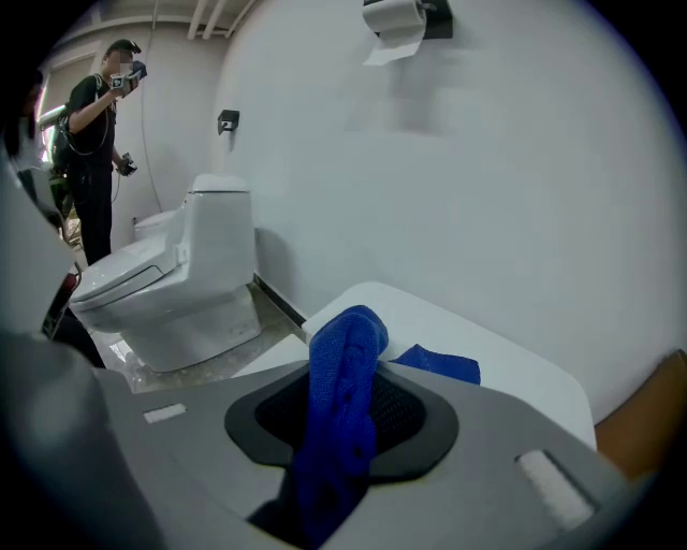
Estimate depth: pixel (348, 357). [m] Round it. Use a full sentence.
The z-distance from the camera to pixel (348, 357) is 0.08 m.
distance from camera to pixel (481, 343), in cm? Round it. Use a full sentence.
Pixel (481, 343) lies at roughly 15 cm from the camera.
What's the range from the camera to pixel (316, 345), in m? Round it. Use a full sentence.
From where the picture was taken, pixel (316, 345) is about 0.09 m away.
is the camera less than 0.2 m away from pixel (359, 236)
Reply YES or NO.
NO
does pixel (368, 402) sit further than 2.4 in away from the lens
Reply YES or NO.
YES
